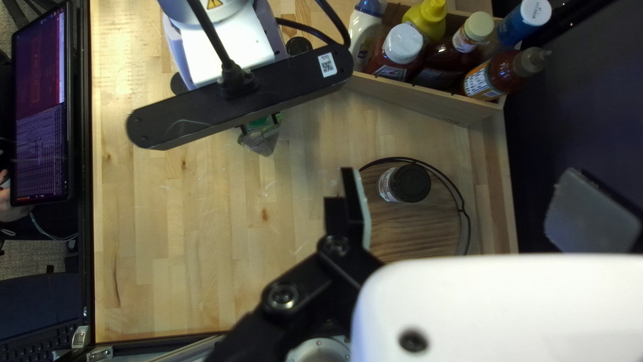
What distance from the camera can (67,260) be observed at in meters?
1.473

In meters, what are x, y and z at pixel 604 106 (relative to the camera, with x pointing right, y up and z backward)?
(0.522, 0.126, -0.637)

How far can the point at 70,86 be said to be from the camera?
627 millimetres

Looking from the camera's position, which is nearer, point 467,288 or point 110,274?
point 467,288

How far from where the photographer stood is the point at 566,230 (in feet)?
0.461

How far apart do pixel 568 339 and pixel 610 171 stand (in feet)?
2.443

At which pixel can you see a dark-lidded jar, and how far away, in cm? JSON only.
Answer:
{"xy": [410, 183], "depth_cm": 48.8}

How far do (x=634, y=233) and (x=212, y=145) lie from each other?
0.611 m

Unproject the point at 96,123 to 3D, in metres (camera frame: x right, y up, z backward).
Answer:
(-0.398, 0.096, -0.640)

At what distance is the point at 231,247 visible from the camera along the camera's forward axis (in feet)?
2.069

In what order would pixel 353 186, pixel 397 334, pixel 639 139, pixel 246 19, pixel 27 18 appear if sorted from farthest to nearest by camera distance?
1. pixel 27 18
2. pixel 639 139
3. pixel 246 19
4. pixel 353 186
5. pixel 397 334

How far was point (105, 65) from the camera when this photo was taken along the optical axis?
2.131ft

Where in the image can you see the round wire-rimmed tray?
[428,231]

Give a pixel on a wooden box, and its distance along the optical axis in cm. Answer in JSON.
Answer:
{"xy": [415, 100], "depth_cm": 60.7}

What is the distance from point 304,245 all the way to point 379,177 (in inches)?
7.11

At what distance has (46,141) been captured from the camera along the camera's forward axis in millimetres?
650

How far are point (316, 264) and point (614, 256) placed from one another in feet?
0.240

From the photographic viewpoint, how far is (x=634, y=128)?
0.586 metres

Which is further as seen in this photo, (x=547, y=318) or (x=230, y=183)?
(x=230, y=183)

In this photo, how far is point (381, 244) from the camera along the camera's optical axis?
2.013 feet

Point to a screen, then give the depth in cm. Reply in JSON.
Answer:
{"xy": [39, 106], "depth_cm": 66.5}
